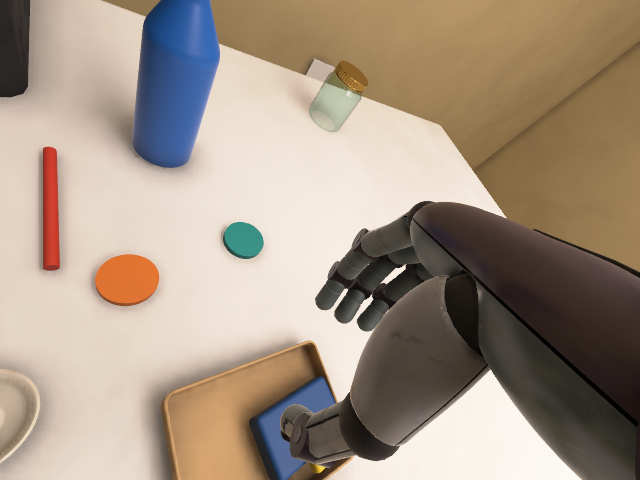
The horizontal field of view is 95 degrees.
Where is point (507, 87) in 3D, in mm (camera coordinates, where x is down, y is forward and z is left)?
(-854, 1639, -1049)

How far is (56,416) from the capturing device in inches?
9.22

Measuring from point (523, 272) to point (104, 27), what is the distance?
2.276ft

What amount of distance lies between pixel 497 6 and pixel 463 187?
0.786 metres

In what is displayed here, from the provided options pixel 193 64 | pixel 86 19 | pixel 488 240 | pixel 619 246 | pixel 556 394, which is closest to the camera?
pixel 556 394

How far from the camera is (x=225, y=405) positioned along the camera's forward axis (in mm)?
297

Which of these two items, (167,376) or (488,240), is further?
(167,376)

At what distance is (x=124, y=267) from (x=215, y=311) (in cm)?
10.6

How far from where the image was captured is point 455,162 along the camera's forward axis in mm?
1091

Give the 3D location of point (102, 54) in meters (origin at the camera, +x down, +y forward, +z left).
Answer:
(-0.291, 0.459, 0.341)

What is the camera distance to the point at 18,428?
0.704ft

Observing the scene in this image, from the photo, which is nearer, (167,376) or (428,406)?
(428,406)

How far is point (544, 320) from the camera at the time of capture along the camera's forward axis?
0.185 feet

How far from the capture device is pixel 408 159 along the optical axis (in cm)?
87.5

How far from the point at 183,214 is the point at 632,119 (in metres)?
2.542

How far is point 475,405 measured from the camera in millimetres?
486

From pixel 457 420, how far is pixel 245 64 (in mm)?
808

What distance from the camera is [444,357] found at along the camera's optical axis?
0.247 feet

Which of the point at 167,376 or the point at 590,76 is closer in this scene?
the point at 167,376

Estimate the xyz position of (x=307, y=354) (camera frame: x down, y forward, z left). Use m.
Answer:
(0.145, 0.370, 0.016)

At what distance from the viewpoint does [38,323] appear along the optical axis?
257 millimetres

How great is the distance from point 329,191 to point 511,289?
530 millimetres

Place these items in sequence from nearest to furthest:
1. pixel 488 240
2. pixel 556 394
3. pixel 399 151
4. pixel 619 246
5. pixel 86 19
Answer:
pixel 556 394, pixel 488 240, pixel 86 19, pixel 399 151, pixel 619 246
